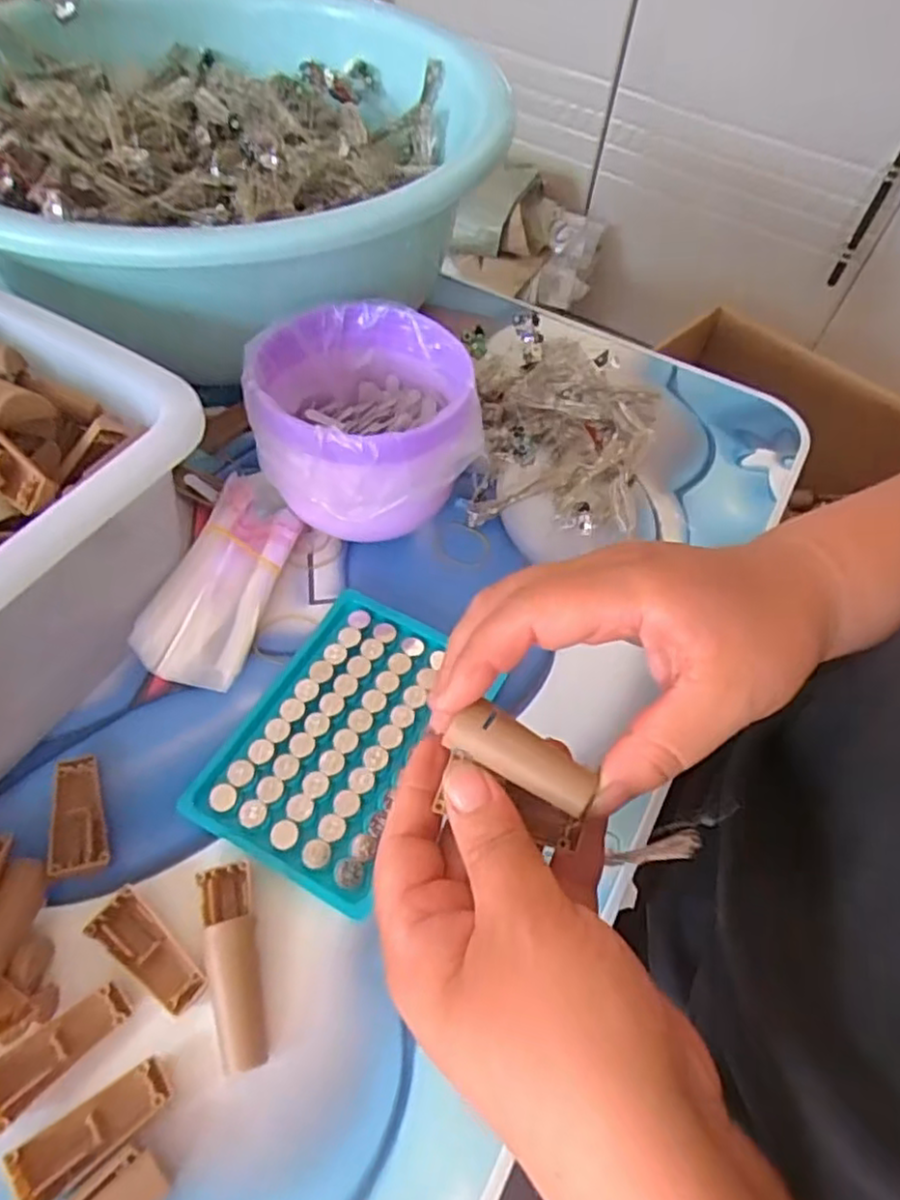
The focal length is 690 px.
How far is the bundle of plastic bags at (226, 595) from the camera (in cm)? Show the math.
Edges: (279, 496), (161, 680)
Actual span: about 10.8 cm
Span in the image = sqrt((279 - 161)^2 + (680 - 496)^2) = 219 px
Distance = focal length * actual span / span in the image = 690 * 10.8 / 219 = 34.0 cm
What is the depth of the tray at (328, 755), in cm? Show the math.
Edges: (416, 621), (265, 867)
Actual span: about 13.2 cm
Span in the image = sqrt((416 - 265)^2 + (867 - 621)^2) = 289 px
Distance = focal length * actual span / span in the image = 690 * 13.2 / 289 = 31.5 cm
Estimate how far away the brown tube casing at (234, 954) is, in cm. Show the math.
Edges: (221, 865), (243, 1072)
Actual span: about 7.7 cm
Span in the image = sqrt((243 - 221)^2 + (1072 - 865)^2) = 208 px
Distance = focal length * actual span / span in the image = 690 * 7.7 / 208 = 25.5 cm
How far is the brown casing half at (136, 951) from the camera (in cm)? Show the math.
Edges: (102, 908), (198, 997)
Actual span: about 5.0 cm
Span in the image = sqrt((198 - 102)^2 + (997 - 908)^2) = 131 px
Distance = focal length * actual span / span in the image = 690 * 5.0 / 131 = 26.3 cm
